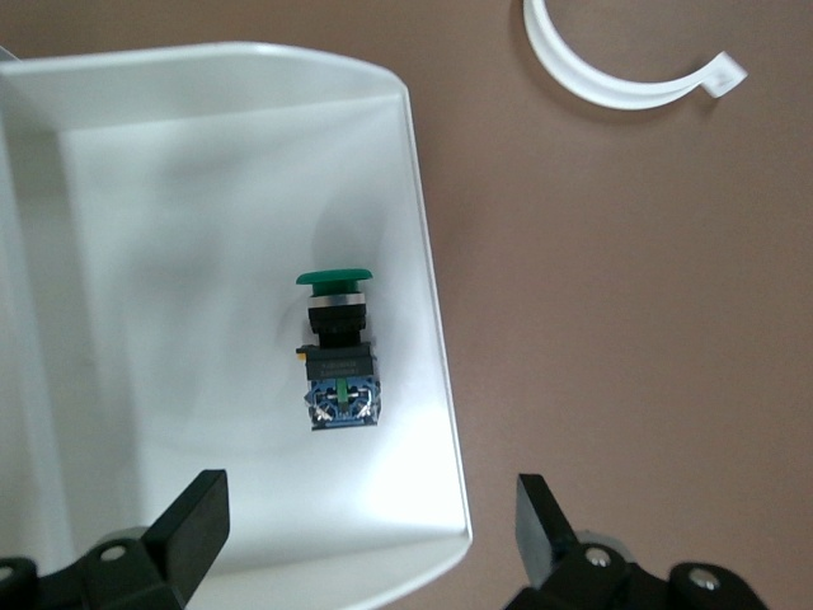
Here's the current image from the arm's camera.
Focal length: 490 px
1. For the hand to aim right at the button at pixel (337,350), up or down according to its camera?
up
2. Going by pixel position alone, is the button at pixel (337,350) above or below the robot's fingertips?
above
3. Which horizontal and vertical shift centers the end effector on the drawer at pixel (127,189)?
left 14.5 cm / up 11.2 cm
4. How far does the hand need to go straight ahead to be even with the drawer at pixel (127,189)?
12.3 cm
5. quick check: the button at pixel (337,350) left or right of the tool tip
left
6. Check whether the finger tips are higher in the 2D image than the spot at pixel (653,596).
yes
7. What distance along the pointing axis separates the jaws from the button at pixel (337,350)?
8.5 cm
